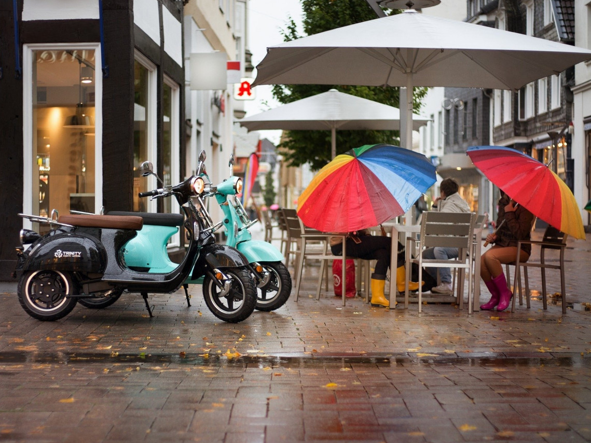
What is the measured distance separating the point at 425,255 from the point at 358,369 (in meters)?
4.42

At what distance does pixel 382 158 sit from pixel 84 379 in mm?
4509

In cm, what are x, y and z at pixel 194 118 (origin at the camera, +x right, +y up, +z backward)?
(-218, 223, -1907)

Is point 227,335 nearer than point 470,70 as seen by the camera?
Yes

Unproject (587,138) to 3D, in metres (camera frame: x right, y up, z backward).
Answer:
(10.62, 3.03, -32.18)

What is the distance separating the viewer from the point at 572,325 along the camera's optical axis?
832 cm

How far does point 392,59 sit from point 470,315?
10.6 ft

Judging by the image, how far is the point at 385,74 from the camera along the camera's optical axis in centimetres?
1165

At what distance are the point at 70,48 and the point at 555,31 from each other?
29301 mm

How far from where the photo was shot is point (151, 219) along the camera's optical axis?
29.6 feet

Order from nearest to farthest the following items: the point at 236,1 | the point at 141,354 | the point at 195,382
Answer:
1. the point at 195,382
2. the point at 141,354
3. the point at 236,1

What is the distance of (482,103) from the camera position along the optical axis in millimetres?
50977

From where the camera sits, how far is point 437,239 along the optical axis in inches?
364

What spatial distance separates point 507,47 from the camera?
336 inches

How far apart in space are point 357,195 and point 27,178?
4.53 meters

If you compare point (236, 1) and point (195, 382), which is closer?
point (195, 382)

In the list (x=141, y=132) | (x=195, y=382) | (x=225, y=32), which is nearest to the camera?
(x=195, y=382)

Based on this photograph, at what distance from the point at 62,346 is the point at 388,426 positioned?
3.45 m

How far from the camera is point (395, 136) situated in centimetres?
2133

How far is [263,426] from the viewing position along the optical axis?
14.9 feet

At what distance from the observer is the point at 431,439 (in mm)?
4342

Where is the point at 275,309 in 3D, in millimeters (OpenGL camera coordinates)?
(-210, -934, -9361)

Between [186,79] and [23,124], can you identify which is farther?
[186,79]
